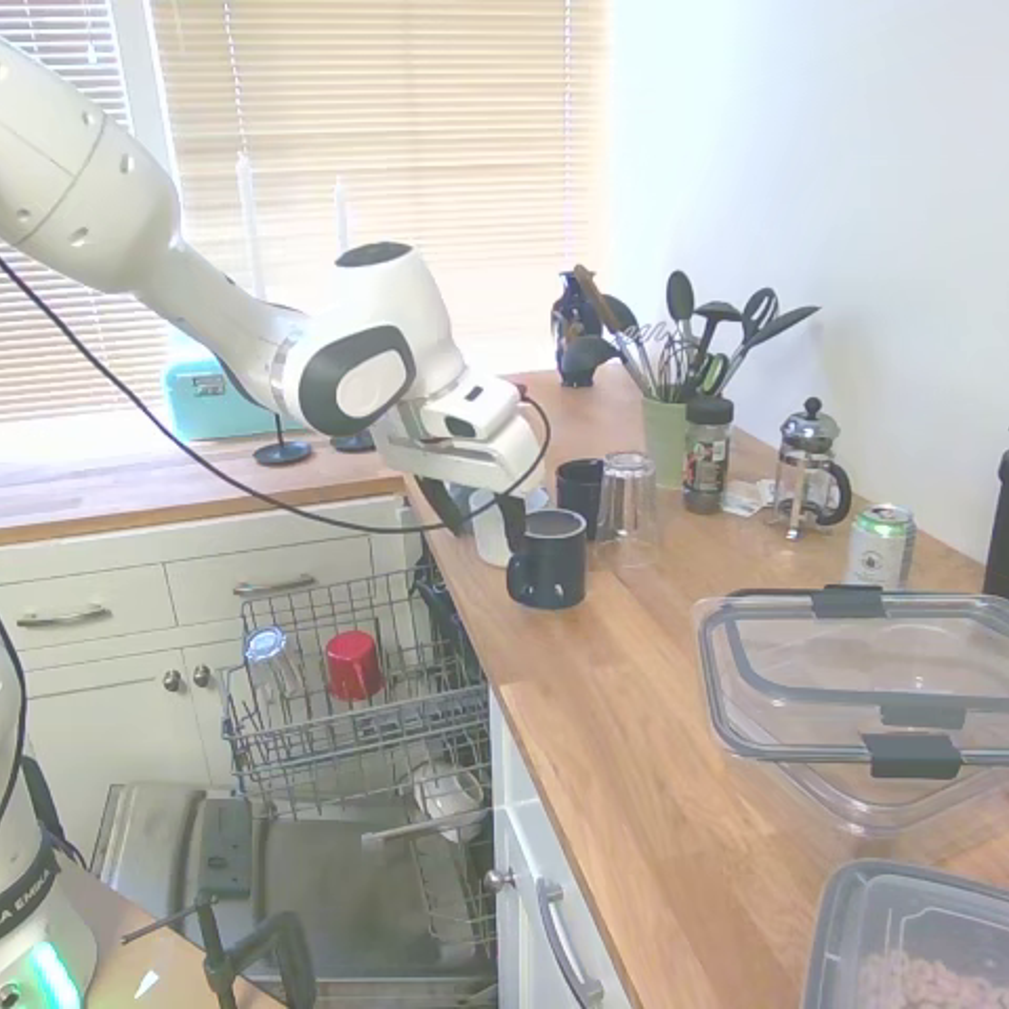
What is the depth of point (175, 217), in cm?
58.7
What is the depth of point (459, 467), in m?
0.824
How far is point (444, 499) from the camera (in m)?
0.913
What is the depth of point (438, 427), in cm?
76.9
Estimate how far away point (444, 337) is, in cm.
75.6
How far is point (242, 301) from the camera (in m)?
0.743
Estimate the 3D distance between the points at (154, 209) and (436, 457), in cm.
36.9
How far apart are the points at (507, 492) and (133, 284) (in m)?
0.399
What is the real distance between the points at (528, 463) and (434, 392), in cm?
11.3
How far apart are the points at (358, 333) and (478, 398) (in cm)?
13.2
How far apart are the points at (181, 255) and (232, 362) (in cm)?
10.7
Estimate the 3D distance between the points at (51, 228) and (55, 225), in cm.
0.3
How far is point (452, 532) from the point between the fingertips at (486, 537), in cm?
4.1
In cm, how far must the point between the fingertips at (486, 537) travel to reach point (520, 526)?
5.5
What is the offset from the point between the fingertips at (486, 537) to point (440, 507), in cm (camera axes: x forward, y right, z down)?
-0.5, -5.1, -3.3
